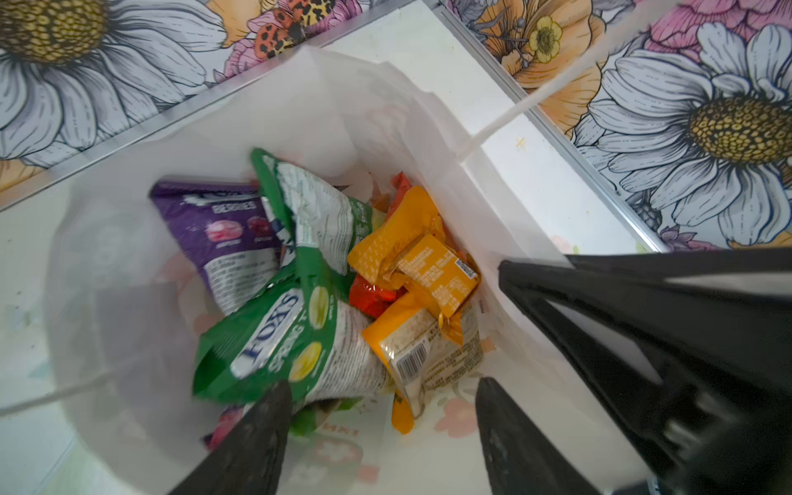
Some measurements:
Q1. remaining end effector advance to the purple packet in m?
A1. 0.076 meters

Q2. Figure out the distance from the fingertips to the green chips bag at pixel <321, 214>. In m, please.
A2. 0.099 meters

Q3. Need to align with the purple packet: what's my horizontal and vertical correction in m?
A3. Left: 0.089 meters, up: 0.023 meters

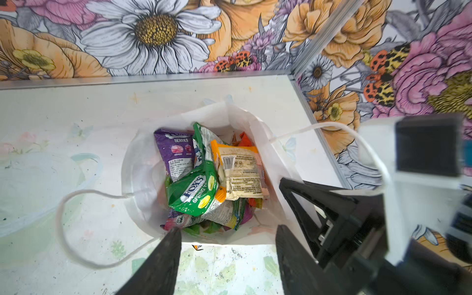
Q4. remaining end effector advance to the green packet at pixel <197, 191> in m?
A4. 0.094 meters

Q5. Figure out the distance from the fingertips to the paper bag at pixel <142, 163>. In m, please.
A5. 0.178 meters

